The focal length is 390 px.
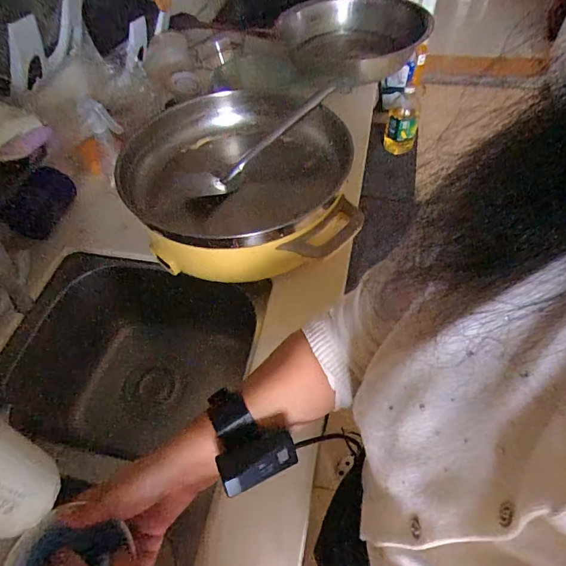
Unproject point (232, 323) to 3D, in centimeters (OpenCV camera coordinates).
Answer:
(-9.2, 7.5, 72.2)

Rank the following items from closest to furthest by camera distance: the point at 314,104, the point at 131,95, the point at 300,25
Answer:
the point at 314,104
the point at 131,95
the point at 300,25

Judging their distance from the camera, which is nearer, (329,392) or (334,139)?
(329,392)

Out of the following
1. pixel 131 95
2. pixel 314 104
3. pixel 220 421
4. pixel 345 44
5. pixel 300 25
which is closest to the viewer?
pixel 220 421

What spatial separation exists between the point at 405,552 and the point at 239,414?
7.34 inches

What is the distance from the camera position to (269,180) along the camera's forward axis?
2.242ft

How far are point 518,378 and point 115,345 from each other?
0.638 meters

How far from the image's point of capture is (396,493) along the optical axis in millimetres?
247

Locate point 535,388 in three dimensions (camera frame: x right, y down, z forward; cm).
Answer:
(11.0, 4.6, 17.2)

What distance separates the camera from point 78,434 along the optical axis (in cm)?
63.3

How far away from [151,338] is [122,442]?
173 mm

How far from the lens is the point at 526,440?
17.4 centimetres

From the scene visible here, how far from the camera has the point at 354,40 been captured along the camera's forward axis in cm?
111.6

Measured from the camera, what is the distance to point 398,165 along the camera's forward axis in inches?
84.28

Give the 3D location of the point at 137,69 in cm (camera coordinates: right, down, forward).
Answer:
(-32.0, -46.7, 86.4)

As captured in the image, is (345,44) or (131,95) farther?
(345,44)

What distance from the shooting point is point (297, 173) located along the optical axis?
2.298ft

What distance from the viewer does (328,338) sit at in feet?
1.241

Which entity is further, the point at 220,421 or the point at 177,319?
the point at 177,319

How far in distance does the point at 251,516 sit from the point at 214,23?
3.926ft

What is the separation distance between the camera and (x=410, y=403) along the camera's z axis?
0.235 meters

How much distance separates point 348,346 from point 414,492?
0.510 ft

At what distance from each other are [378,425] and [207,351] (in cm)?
50.1
